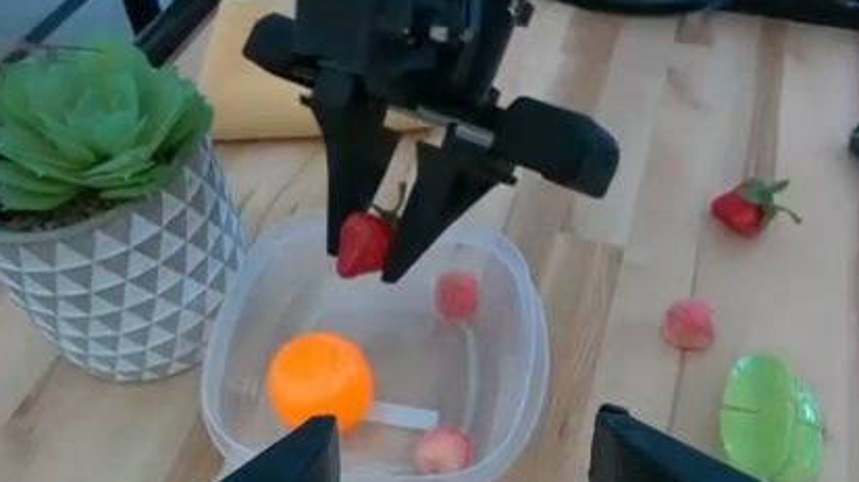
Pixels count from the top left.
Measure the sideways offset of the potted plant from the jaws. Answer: 5.9 inches left
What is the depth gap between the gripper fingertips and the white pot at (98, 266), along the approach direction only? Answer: 8.1 inches
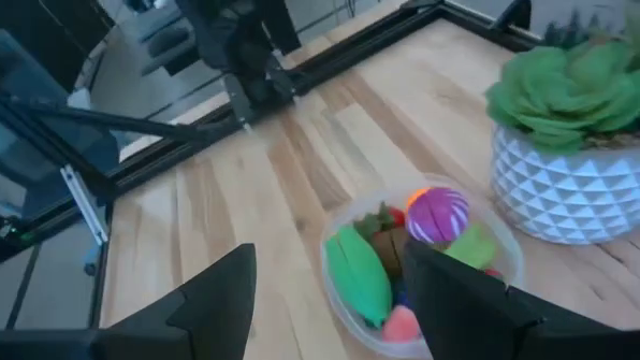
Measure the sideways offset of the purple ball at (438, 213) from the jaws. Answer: 4.4 inches right
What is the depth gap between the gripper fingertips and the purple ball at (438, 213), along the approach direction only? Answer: 7.2 inches
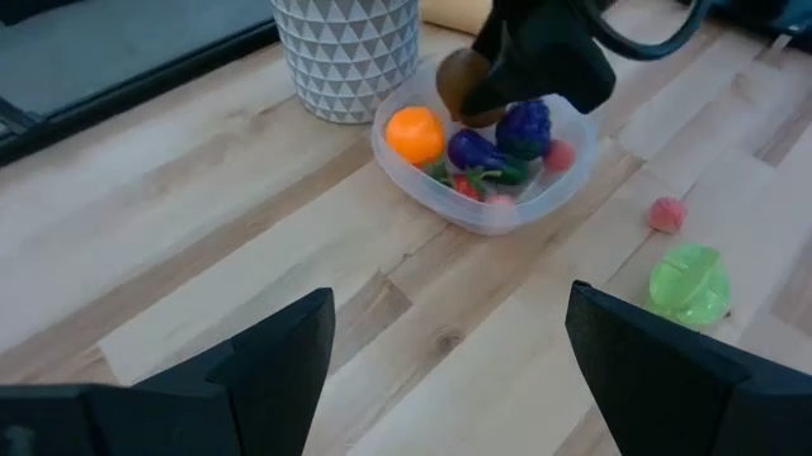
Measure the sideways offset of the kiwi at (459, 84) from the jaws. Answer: 1.1 inches right
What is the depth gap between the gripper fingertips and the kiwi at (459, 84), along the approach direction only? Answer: 9.5 inches
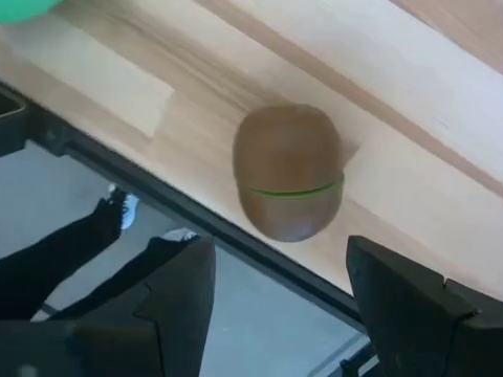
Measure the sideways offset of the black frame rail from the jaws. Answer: 2.2 inches left
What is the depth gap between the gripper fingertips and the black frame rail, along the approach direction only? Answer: 4.0 inches
